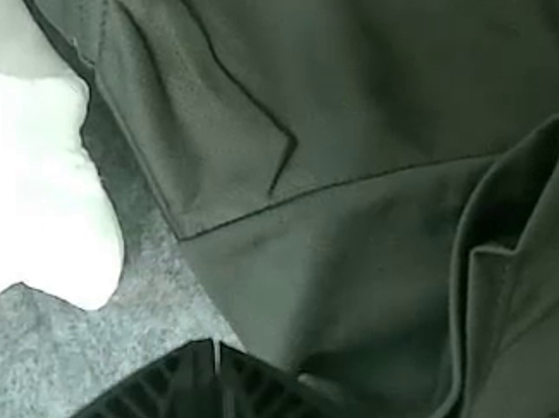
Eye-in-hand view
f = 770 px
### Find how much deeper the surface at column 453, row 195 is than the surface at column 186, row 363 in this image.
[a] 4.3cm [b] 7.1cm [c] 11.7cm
[b] 7.1cm

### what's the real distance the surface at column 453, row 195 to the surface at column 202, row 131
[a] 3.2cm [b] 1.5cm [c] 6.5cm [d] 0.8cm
[c] 6.5cm

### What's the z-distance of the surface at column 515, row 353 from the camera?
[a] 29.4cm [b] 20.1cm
[b] 20.1cm

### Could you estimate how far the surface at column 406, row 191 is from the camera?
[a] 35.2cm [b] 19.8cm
[b] 19.8cm

